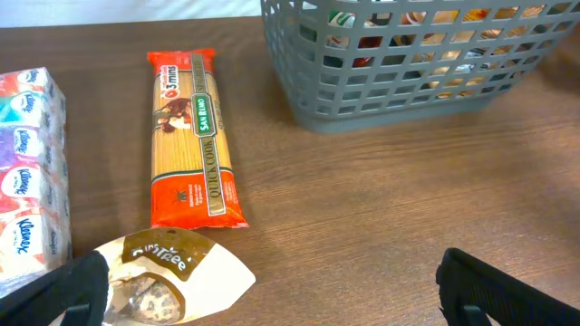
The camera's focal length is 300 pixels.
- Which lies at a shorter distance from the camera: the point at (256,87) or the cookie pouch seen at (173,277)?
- The closer one is the cookie pouch seen at (173,277).
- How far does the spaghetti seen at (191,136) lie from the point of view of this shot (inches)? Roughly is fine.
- Its depth is about 13 inches.
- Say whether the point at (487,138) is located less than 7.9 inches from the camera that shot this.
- no
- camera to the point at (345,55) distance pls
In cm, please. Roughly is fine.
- Estimated at 29 centimetres.
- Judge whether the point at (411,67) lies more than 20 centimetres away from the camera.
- yes
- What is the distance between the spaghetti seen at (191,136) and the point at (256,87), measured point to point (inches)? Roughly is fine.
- Around 6 inches, point to point.
